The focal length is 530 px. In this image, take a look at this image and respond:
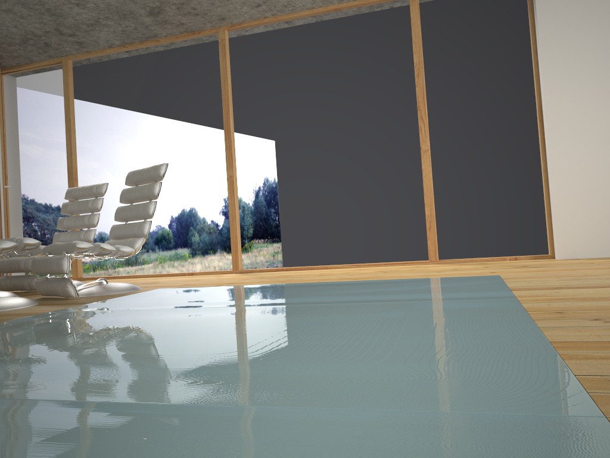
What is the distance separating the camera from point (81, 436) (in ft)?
3.08

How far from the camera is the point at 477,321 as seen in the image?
1781mm

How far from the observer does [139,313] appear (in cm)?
260

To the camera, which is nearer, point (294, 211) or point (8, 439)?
point (8, 439)

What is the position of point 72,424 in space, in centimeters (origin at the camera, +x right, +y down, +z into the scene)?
(-44, 40, 101)

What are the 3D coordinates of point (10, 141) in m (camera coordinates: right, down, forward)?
(-3.46, -0.85, 6.20)

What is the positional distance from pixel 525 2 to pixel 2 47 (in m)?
5.05

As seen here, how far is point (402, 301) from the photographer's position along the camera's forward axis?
240 centimetres

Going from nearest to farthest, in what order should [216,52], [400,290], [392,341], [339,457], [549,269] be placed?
[339,457] → [392,341] → [400,290] → [549,269] → [216,52]

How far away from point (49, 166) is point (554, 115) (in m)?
19.8

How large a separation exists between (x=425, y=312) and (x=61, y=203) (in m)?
20.9

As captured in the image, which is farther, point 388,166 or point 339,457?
point 388,166

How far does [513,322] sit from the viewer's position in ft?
5.64

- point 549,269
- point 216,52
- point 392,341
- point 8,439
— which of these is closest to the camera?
point 8,439

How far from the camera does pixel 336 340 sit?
64.2 inches

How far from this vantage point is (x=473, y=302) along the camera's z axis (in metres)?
2.24

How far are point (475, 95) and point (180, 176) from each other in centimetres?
294

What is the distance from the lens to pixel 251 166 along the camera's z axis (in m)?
5.16

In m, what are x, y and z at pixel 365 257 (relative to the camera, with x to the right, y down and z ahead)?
(0.55, 0.41, 4.81)

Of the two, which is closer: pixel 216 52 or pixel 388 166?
pixel 388 166

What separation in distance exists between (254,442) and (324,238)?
161 inches

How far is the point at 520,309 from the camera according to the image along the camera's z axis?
1.96m

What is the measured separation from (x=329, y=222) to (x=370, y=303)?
100 inches
